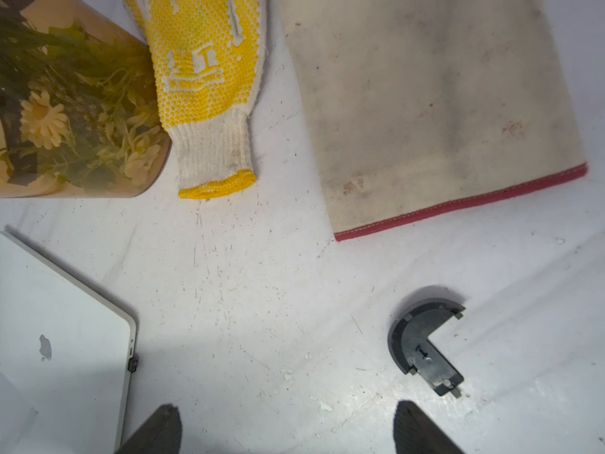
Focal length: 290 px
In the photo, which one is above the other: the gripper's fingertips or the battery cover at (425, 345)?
The battery cover at (425, 345).

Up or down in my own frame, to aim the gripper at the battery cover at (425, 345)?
Down.

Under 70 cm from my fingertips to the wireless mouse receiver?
Yes.

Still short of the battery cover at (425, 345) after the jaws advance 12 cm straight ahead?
No.

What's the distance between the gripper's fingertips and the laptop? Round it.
41 cm.

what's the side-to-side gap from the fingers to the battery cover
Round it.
Right by 9 cm.

